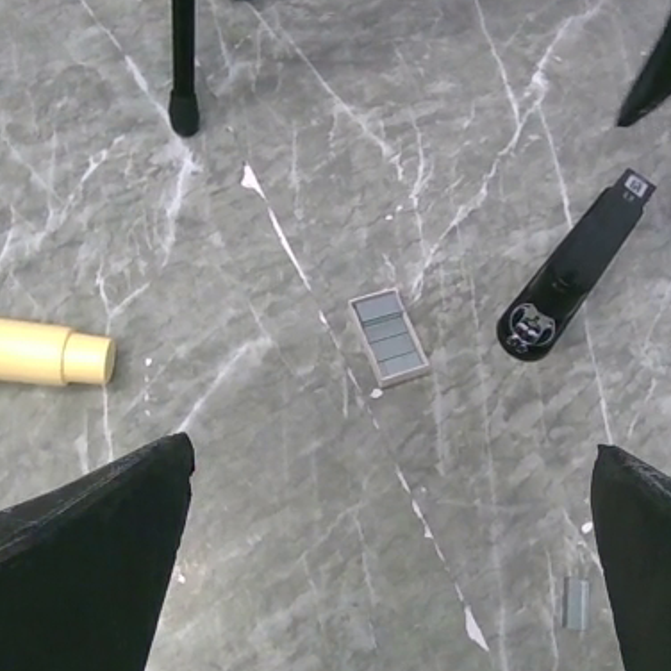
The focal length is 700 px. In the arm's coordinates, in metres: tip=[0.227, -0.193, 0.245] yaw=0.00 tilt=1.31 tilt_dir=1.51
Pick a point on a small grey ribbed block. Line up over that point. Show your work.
Small grey ribbed block: at (573, 584)
Spot straight below the gripper: (314, 592)
Error right in the image ≈ 0.141 m
Error up in the image ≈ 0.009 m
Image right, in the arm's axes = (cos(yaw), sin(yaw)) = (cos(0.00), sin(0.00)) = (1.000, 0.000)
Image up, in the arm's axes = (-sin(yaw), cos(yaw)) = (0.000, 1.000)
Move = error right × image right + error up × image up = 0.141 × (1.000, 0.000) + 0.009 × (0.000, 1.000) = (0.141, 0.009) m
New position = tip + move = (0.227, -0.193) + (0.141, 0.009) = (0.368, -0.184) m
Distance to move = √(0.141² + 0.009²) = 0.141 m
Lined up before the move (within 0.02 m)? 0.141 ≥ 0.02, so no
